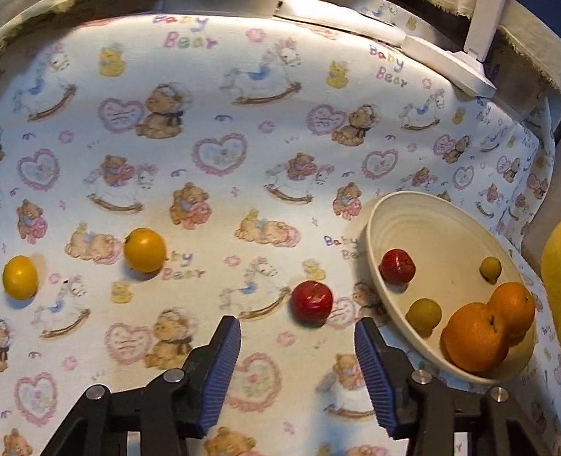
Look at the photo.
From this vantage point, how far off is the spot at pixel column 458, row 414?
2.1 in
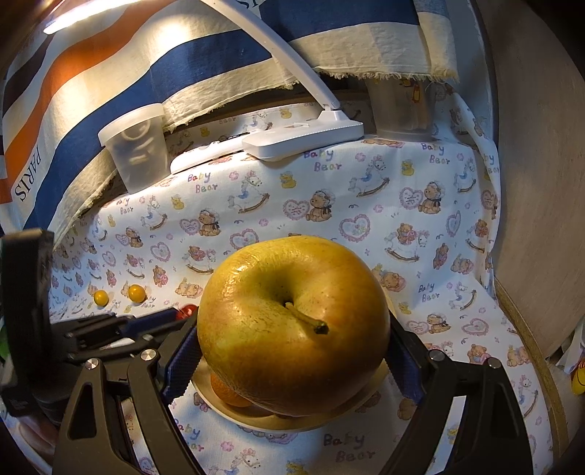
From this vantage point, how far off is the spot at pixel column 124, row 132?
7.6 in
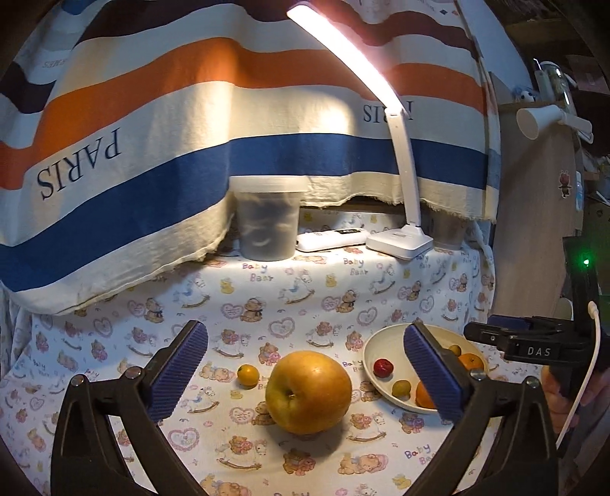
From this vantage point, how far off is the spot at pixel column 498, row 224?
15.0 in
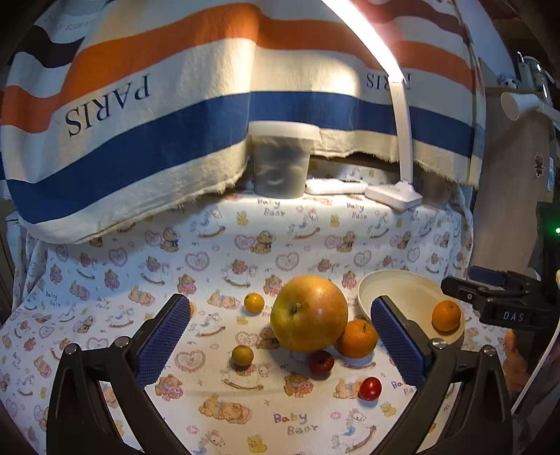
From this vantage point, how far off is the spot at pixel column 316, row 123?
12.4 in
